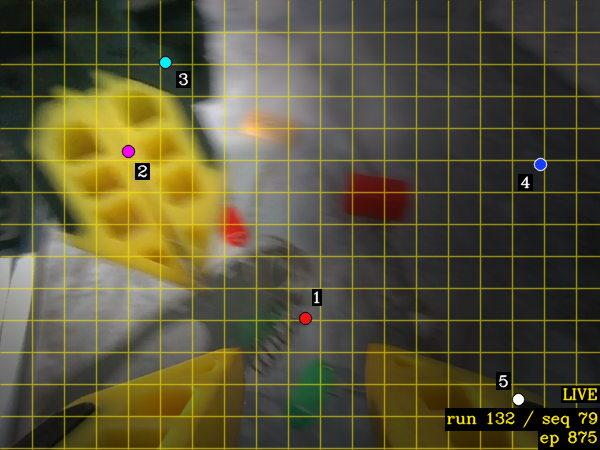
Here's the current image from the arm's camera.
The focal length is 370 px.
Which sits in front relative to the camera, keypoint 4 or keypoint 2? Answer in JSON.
{"estimate": "keypoint 2"}
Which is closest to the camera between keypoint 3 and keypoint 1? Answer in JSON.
{"estimate": "keypoint 3"}
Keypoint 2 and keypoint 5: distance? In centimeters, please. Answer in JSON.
{"estimate_cm": 11.0}
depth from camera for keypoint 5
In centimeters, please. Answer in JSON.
{"estimate_cm": 6.3}
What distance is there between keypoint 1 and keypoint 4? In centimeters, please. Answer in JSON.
{"estimate_cm": 35.4}
